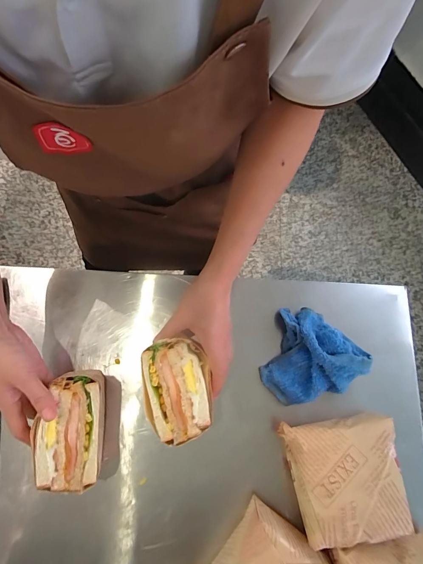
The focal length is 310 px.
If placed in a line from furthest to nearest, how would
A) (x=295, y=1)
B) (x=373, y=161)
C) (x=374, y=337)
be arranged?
(x=373, y=161), (x=374, y=337), (x=295, y=1)

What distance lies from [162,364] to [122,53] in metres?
0.316

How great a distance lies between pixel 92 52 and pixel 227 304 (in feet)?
0.916

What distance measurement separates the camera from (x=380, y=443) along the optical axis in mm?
372

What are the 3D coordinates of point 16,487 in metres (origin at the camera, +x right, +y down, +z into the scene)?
(-0.269, 0.284, 0.428)

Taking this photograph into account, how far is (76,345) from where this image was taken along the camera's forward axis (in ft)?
1.507

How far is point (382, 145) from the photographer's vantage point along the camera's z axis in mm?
1604

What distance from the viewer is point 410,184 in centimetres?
152.1

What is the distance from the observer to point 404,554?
0.364m

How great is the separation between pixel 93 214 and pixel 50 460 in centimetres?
35.6

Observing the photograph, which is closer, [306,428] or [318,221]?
[306,428]

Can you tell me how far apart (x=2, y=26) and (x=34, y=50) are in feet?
0.055

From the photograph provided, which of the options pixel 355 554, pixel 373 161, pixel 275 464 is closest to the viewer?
pixel 355 554

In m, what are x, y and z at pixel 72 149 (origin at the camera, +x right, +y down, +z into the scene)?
(-0.120, -0.114, 0.267)

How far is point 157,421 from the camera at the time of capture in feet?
1.249

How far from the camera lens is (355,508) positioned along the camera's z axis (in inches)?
13.96

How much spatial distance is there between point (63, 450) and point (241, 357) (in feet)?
0.847

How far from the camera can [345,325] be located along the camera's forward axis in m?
0.514

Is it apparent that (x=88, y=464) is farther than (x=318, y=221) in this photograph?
No

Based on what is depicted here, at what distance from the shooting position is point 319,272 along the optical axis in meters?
1.348

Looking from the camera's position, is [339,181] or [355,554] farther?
[339,181]

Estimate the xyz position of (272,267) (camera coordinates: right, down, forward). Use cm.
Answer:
(27.0, -6.2, 136.4)

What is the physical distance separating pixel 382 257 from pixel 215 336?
4.171 feet
